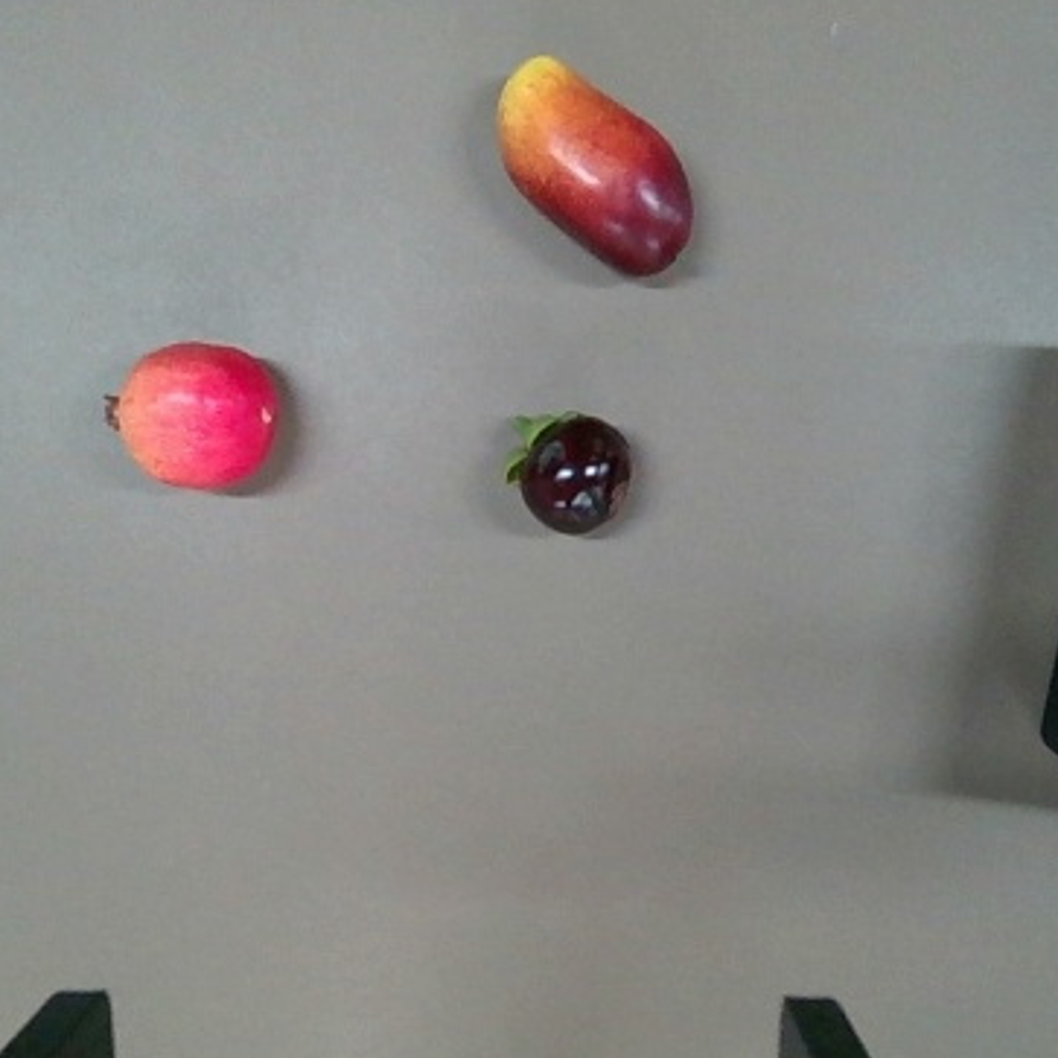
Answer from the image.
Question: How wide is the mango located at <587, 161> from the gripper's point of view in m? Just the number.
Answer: 0.062

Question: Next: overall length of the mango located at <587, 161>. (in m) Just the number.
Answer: 0.117

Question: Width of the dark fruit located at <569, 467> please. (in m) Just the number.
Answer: 0.060

